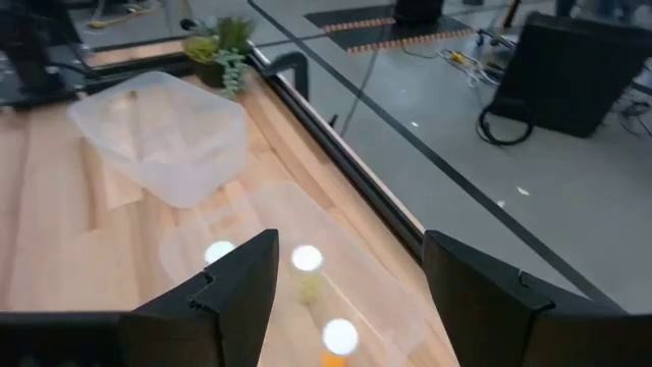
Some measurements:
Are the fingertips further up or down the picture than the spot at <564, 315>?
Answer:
up
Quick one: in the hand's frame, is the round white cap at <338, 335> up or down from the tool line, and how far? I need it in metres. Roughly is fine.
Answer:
0.14 meters down
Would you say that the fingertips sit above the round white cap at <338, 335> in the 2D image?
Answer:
yes
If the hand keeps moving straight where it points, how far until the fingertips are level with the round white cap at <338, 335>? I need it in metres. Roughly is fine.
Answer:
0.10 meters
